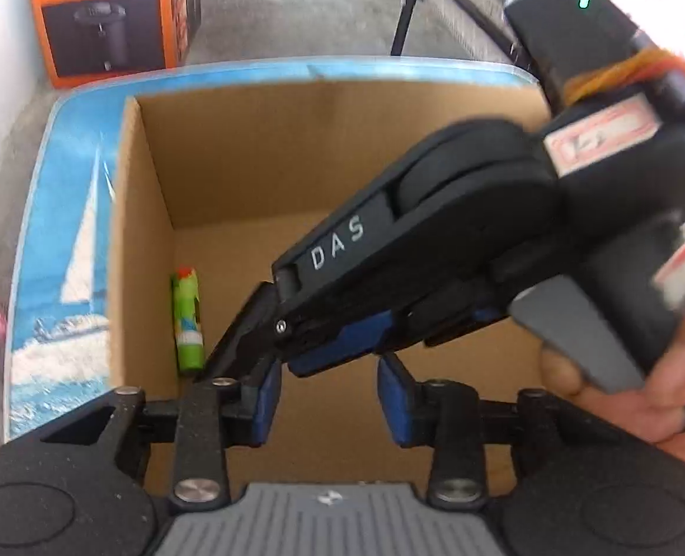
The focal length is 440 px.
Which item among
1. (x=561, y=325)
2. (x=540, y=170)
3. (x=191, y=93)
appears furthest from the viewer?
(x=191, y=93)

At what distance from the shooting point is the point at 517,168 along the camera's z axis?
3.45 inches

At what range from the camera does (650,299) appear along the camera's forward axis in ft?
0.307

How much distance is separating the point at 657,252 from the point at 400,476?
18.6cm

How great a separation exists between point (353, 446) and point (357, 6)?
1855 mm

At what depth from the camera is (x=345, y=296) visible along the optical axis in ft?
0.417

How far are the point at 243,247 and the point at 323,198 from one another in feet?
0.220

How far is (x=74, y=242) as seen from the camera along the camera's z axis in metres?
0.277

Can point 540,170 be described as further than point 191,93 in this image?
No

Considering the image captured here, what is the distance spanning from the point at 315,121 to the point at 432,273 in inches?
6.70

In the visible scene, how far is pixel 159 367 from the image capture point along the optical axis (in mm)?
189

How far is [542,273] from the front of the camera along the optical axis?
116mm

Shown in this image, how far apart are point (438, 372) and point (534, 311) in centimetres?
15.5

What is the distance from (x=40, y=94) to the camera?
105.6 centimetres

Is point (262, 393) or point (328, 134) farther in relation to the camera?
point (328, 134)

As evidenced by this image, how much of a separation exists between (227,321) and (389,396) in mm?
171

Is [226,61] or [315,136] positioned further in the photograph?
[226,61]

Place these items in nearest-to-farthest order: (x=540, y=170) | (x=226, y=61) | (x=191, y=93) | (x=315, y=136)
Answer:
(x=540, y=170), (x=191, y=93), (x=315, y=136), (x=226, y=61)

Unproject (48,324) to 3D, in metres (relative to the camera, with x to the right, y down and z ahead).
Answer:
(-0.191, 0.032, 0.240)

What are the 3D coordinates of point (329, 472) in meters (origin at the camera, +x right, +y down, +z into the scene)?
(-0.007, 0.107, 0.226)

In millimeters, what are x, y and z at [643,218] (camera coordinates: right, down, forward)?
(78, -14, 94)

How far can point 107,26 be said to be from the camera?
37.18 inches

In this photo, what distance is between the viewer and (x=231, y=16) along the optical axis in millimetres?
1426
